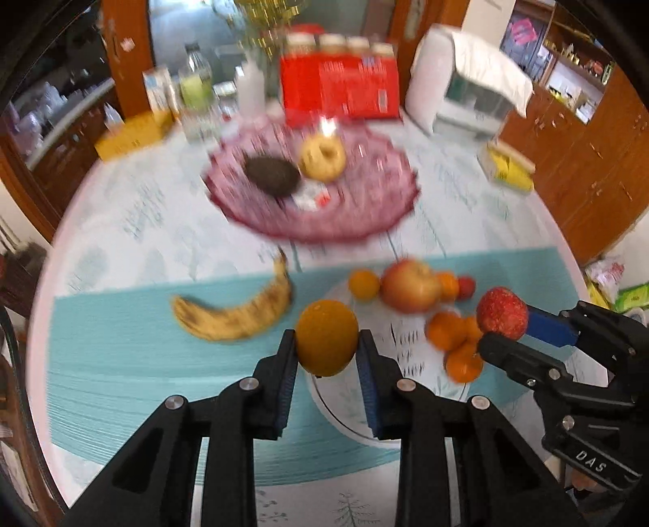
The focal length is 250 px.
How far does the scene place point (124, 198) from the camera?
0.316 meters

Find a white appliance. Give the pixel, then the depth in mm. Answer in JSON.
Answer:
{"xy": [466, 93], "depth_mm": 378}

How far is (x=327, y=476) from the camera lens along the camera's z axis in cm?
18.5

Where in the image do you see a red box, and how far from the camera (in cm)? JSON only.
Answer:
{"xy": [340, 91], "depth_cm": 39.3}

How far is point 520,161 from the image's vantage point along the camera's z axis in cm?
40.4

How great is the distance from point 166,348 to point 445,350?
0.993 feet

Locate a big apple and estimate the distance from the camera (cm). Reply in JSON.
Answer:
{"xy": [409, 285], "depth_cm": 23.2}

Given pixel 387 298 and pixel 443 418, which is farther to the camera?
pixel 387 298

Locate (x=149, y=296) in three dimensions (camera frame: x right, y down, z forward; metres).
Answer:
(-0.211, 0.026, 0.248)

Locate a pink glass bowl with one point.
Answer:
(364, 211)

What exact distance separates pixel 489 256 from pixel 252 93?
21.90 inches

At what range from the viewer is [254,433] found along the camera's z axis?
2.66 inches

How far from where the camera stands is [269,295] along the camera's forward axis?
241mm

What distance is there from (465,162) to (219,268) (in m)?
0.553

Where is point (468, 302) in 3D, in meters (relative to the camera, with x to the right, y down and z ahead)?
(0.196, 0.037, 0.294)

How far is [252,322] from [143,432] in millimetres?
173

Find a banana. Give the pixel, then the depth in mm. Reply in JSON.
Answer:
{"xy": [239, 312], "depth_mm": 227}

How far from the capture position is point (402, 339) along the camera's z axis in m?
0.262

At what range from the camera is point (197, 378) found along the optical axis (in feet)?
0.709

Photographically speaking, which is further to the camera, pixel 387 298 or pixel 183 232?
pixel 183 232

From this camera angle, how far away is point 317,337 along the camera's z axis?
0.364 ft

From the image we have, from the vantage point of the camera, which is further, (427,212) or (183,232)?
(427,212)

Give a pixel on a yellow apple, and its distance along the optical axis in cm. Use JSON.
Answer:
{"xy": [323, 157], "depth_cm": 31.4}
